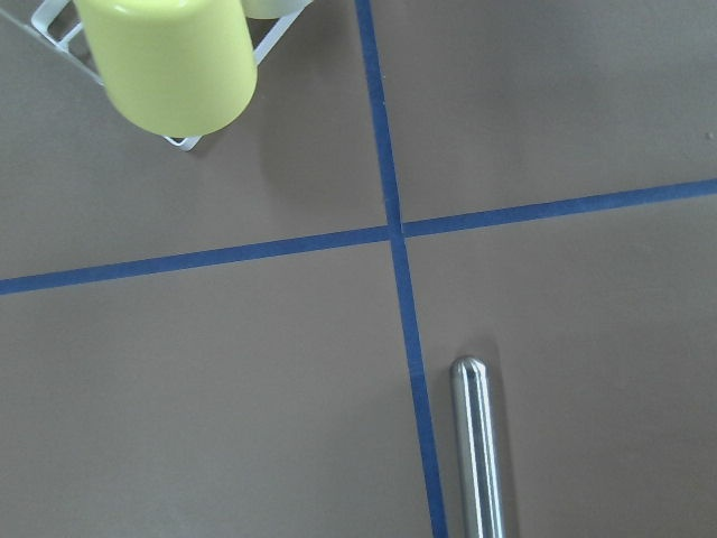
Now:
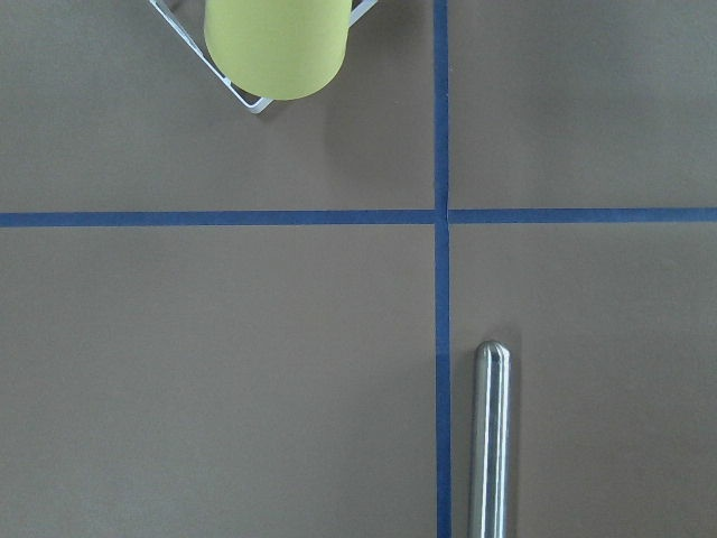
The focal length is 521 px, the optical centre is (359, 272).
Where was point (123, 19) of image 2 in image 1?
[40, 72]
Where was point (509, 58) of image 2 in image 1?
[444, 56]
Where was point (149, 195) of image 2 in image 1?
[89, 250]
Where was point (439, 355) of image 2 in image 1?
[413, 378]
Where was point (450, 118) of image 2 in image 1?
[391, 127]
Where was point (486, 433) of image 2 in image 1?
[474, 454]
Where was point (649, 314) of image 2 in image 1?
[630, 305]
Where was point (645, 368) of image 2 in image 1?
[634, 363]
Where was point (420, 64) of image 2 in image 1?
[352, 75]
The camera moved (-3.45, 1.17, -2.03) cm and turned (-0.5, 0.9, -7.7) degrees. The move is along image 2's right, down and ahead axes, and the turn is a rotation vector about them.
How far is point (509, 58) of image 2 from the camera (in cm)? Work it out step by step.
Same point in image 1: (444, 56)
Lens distortion: small
Corrected for the turn = (444, 56) rotated by (0.5, -0.9, 7.7) degrees = (464, 64)
Shift in x = 464 - 509 = -45 px
Pixels from centre = 464 - 359 = 105 px
Depth = (focal length * move right - pixels from centre * move ahead) / shift = (521 * (-3.45) - 105 * (-2.03)) / (-45) = (-1797.45 - (-213.15)) / (-45) = -1584.3 / (-45) = 35.2 cm
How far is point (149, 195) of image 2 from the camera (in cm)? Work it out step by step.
Same point in image 1: (89, 250)
Lens distortion: small
Corrected for the turn = (89, 250) rotated by (0.5, -0.9, 7.7) degrees = (84, 208)
Shift in x = 84 - 149 = -65 px
Pixels from centre = 84 - 359 = -275 px
Depth = (focal length * move right - pixels from centre * move ahead) / shift = (521 * (-3.45) - (-275) * (-2.03)) / (-65) = (-1797.45 - 558.25) / (-65) = -2355.7 / (-65) = 36.2 cm
